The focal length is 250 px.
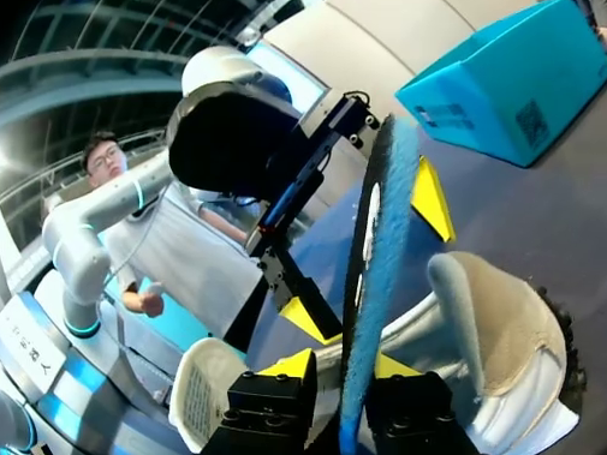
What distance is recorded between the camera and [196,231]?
100.7cm

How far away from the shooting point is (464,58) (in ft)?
1.375

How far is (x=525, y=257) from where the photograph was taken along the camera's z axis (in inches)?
5.76

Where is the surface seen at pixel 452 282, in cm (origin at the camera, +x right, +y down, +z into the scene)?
(4.6, 1.6, 6.7)

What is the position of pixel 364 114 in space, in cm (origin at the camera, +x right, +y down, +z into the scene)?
(3.2, -6.5, 13.0)

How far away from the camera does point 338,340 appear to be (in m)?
0.138

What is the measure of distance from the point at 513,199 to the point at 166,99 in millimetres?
6193

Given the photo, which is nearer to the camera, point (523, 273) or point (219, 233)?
point (523, 273)

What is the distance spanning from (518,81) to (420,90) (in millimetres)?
188

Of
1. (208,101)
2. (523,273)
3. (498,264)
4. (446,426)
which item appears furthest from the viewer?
(498,264)

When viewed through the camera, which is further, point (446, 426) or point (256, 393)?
point (256, 393)

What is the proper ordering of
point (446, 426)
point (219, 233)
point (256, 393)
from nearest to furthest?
point (446, 426) < point (256, 393) < point (219, 233)

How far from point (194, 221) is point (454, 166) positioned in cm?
97.2

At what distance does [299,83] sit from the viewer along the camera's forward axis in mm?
1564

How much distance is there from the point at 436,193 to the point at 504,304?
0.058m

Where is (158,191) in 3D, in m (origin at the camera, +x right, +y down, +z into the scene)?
(-0.377, -0.102, 0.573)

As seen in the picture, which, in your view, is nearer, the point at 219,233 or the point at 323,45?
the point at 219,233

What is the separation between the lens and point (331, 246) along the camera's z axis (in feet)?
1.904

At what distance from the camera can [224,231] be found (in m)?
1.068

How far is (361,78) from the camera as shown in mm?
1631

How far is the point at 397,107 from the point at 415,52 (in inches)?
22.16

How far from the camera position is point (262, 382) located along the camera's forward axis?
0.077 meters

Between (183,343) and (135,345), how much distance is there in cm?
50.4
